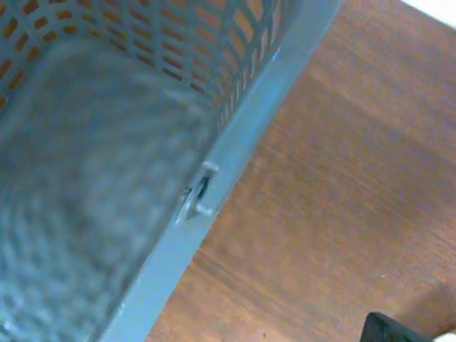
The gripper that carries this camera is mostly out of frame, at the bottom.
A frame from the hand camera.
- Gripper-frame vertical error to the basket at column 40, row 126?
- Down 0.033 meters.
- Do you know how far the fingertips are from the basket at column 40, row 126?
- ~0.389 meters.
